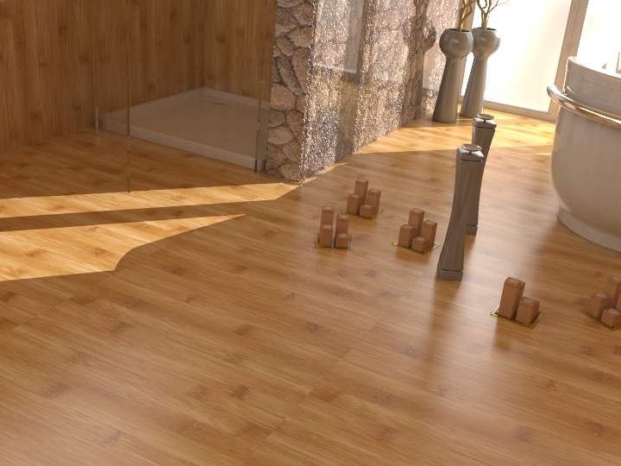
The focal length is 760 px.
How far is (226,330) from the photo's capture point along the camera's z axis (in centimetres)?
225

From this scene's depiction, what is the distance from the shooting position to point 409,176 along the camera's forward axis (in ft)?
11.9

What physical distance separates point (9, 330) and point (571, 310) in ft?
5.75

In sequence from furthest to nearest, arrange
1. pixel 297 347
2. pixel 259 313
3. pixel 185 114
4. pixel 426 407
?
pixel 185 114 > pixel 259 313 > pixel 297 347 > pixel 426 407

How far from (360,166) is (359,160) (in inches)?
3.0

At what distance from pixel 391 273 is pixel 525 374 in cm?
65

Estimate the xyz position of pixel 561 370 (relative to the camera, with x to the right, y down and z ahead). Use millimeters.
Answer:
(722, 396, 2205)

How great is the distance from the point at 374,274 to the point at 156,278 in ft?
2.43

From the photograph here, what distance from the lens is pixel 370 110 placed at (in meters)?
3.87

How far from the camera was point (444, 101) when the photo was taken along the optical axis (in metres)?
4.55

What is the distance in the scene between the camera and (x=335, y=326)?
232 centimetres

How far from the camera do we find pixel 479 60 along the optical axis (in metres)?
4.63

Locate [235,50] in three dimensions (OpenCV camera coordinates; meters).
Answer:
(-0.44, -1.08, 4.50)

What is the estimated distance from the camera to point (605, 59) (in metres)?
3.62

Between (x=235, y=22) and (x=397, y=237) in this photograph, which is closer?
(x=397, y=237)

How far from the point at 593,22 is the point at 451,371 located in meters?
3.23

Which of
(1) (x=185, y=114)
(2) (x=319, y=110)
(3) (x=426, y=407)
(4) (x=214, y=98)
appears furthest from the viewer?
(4) (x=214, y=98)

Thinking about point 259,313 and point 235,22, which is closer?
point 259,313

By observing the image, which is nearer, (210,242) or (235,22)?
(210,242)

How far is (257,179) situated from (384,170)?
2.15 feet

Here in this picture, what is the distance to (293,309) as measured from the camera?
2.40m

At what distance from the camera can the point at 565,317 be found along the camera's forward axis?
2.50 m

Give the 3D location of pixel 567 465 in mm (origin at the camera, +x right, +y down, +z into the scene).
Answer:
(612, 554, 1831)
